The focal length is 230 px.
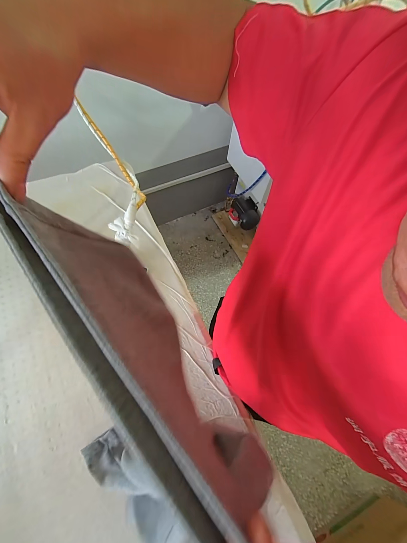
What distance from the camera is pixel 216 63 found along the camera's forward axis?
0.965 ft

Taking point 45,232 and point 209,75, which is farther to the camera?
point 209,75

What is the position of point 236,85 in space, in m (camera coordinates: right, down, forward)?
(0.038, -0.209, 0.287)

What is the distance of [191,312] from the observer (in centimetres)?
62.4

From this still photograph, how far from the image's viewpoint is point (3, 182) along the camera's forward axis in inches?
6.90

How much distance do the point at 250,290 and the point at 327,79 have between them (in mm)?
225

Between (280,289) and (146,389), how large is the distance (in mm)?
183

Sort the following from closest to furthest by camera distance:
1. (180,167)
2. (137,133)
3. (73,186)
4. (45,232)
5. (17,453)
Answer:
(45,232) < (17,453) < (73,186) < (137,133) < (180,167)

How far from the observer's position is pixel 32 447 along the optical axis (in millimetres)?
459

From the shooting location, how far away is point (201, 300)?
154.0 centimetres

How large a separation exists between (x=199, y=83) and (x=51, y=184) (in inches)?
25.43

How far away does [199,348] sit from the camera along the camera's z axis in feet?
1.908

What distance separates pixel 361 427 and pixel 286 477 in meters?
1.366

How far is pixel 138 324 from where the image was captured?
0.232 m

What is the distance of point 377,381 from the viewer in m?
0.194

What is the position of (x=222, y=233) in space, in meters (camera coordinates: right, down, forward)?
(0.138, -0.265, 1.738)

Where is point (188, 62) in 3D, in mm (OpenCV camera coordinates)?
(-18, -230, 281)

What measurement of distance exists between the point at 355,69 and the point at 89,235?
0.281 metres

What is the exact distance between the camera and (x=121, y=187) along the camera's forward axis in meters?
0.826

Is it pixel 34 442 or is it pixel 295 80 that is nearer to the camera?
pixel 295 80

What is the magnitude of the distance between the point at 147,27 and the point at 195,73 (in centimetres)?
7.5

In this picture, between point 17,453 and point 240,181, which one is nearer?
point 17,453

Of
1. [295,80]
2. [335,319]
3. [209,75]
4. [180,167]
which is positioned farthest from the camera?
[180,167]
